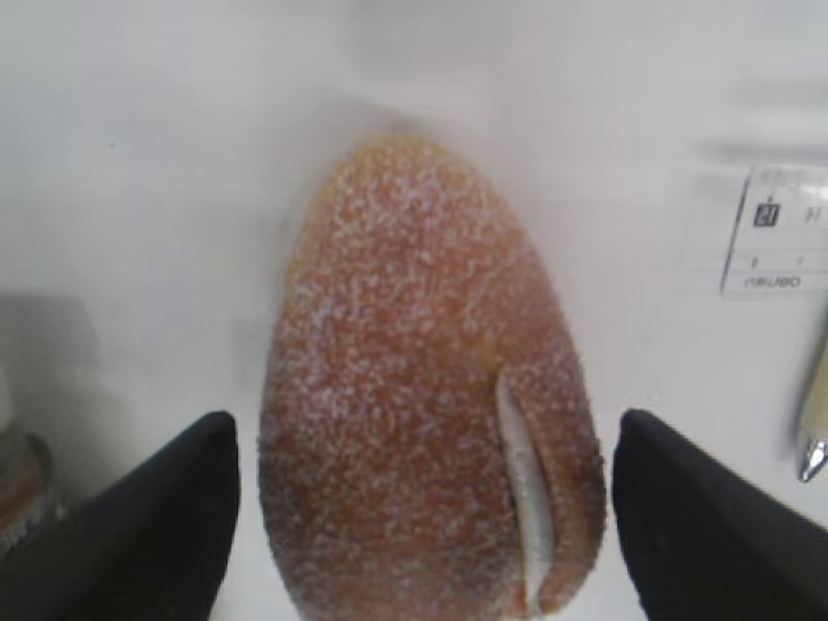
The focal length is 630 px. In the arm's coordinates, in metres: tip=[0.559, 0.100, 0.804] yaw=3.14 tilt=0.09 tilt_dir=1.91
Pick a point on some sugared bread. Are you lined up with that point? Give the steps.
Sugared bread: pixel (415, 388)
Spot straight below the gripper: (426, 457)
Gap right in the image ≈ -0.003 m
Gap up in the image ≈ 0.026 m
Image right, in the arm's axes = (cos(yaw), sin(yaw)) = (cos(3.14), sin(3.14)) = (-1.000, 0.002)
Image up, in the arm's axes = (-sin(yaw), cos(yaw)) = (-0.002, -1.000)
Move = gap right · image right + gap up · image up = -0.003 · (-1.000, 0.002) + 0.026 · (-0.002, -1.000) = (0.003, -0.026) m
Goal = tip + move = (0.559, 0.100) + (0.003, -0.026) = (0.562, 0.074) m
Length of the move = √(0.003² + (-0.026)²) = 0.026 m
Lined up (within 0.02 m)? 0.026 ≥ 0.02, so no
